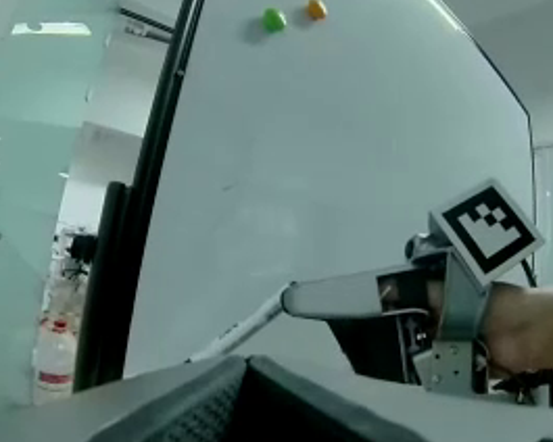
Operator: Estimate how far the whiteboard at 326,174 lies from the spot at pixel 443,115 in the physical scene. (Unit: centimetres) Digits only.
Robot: 33.9
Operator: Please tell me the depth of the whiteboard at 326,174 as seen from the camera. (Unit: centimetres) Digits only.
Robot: 36.8
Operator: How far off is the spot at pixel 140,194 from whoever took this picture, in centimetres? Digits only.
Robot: 24.5
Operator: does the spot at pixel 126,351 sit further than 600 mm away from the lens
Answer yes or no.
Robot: no
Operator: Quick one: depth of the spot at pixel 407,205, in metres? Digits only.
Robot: 0.461
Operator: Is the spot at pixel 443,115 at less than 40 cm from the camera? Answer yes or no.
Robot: no
